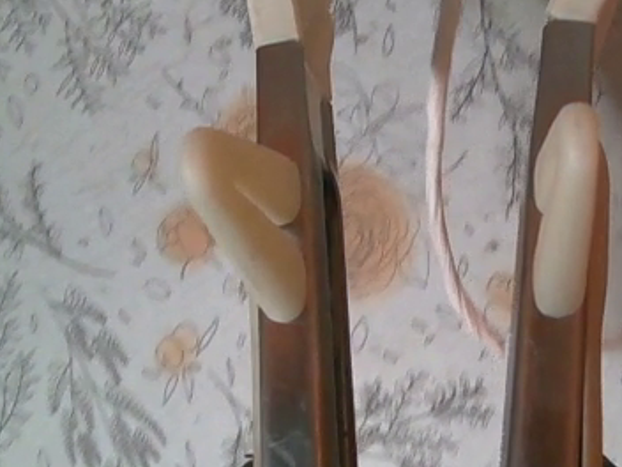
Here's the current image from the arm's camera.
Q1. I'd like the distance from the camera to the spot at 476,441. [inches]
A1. 7.4 inches

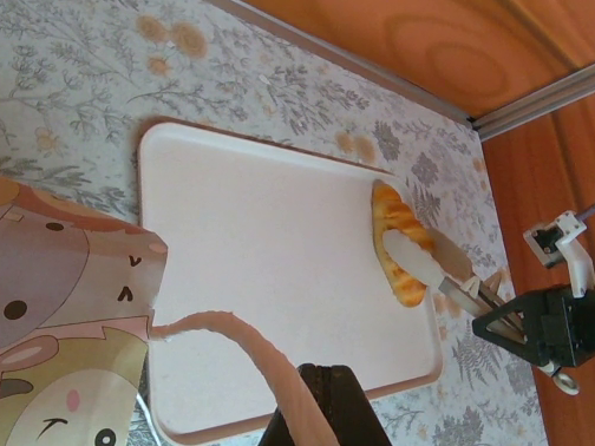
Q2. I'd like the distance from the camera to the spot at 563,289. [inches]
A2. 15.6 inches

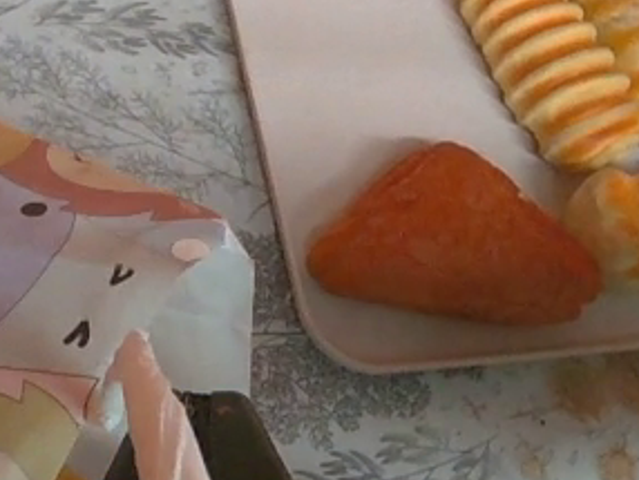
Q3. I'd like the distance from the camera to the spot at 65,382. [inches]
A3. 6.2 inches

